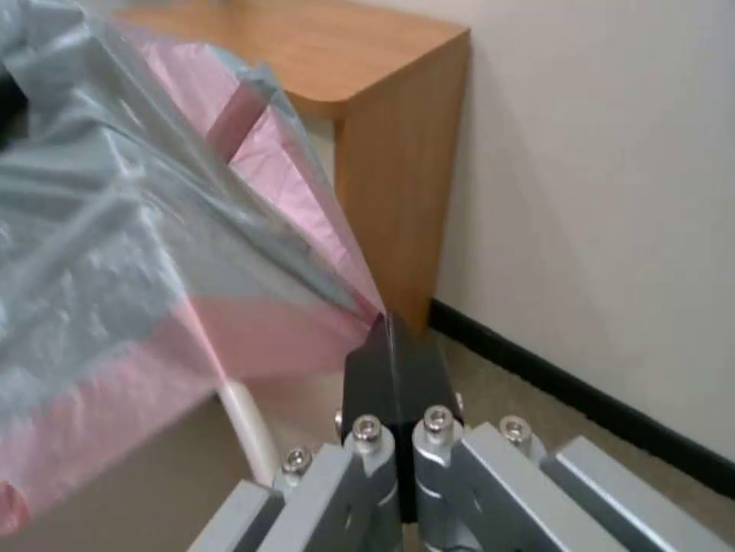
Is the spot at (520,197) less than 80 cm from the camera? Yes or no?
Yes
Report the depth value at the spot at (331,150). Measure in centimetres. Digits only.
34.8
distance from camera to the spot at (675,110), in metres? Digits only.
0.454
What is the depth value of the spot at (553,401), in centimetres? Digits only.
70.6
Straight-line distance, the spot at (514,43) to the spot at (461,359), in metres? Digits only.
0.444
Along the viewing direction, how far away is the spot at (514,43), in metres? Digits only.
0.525
